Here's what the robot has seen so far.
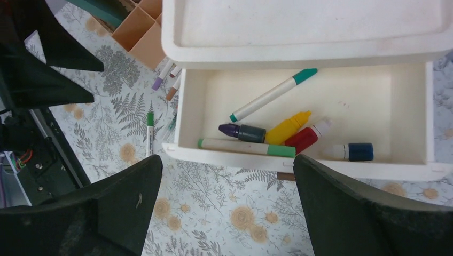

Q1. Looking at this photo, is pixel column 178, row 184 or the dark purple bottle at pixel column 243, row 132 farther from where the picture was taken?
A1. pixel column 178, row 184

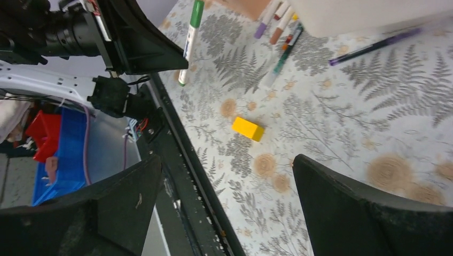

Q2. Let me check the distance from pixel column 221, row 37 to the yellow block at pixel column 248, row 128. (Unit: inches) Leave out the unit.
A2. 10.5

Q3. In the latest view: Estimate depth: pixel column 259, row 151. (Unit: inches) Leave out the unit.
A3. 15.6

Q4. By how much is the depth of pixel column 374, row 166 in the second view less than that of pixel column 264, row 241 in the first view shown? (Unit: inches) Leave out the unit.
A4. 5.3

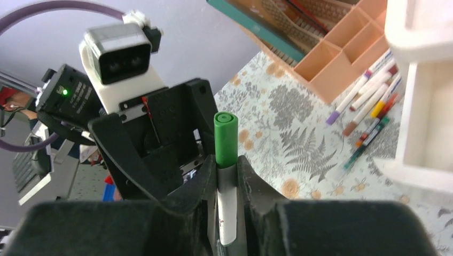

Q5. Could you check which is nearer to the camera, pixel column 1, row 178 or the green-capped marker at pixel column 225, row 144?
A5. green-capped marker at pixel column 225, row 144

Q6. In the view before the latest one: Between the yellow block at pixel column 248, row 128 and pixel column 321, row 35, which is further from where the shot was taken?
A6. yellow block at pixel column 248, row 128

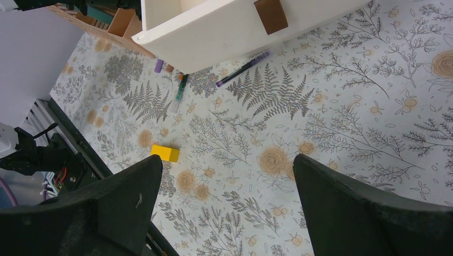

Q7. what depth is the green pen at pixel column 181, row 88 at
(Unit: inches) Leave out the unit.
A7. 18.9

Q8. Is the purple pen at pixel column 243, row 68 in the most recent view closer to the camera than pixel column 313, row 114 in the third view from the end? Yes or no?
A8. no

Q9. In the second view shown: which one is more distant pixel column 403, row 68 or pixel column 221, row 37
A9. pixel column 221, row 37

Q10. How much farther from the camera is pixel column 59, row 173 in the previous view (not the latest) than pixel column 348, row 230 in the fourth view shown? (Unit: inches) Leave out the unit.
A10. 86.0

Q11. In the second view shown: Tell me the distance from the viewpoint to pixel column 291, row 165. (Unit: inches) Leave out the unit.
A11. 14.0

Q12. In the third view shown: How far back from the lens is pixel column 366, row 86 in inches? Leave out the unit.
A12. 17.4

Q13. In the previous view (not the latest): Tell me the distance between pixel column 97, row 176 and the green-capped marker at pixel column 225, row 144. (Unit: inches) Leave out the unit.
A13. 106.9

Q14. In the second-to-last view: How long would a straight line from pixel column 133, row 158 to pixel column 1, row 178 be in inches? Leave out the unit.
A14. 53.9

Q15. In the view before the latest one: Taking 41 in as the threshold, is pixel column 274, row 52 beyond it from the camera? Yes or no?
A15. no

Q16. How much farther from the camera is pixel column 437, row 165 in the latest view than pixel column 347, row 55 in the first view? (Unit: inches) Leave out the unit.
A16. 3.1

